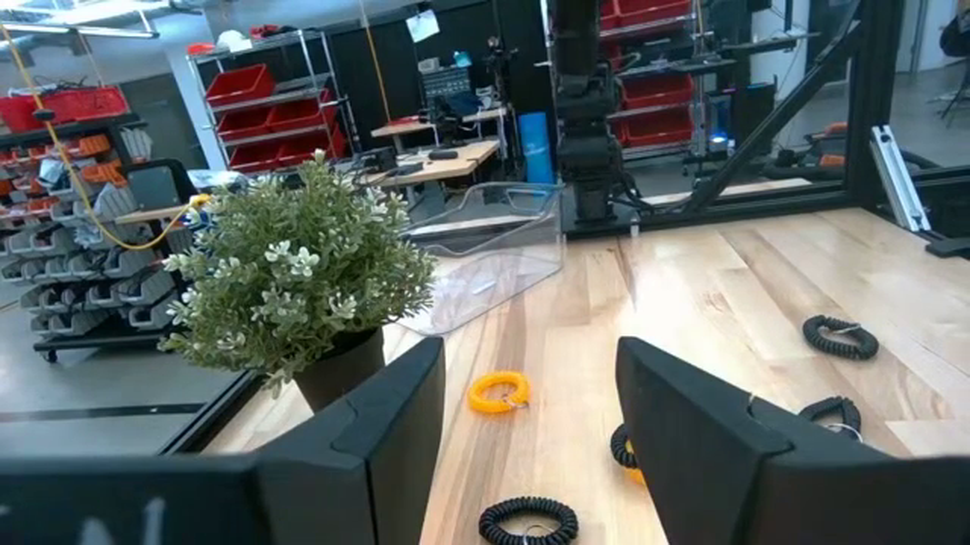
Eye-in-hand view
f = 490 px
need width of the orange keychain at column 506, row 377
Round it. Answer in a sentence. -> Side to side, the width of the orange keychain at column 506, row 377 is about 2 inches.
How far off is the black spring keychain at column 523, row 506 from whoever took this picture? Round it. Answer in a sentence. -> Looking through the camera, the black spring keychain at column 523, row 506 is about 12 inches away.
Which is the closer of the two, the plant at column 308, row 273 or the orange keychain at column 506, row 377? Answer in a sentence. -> In the depth comparison of the plant at column 308, row 273 and the orange keychain at column 506, row 377, the closer one is the plant.
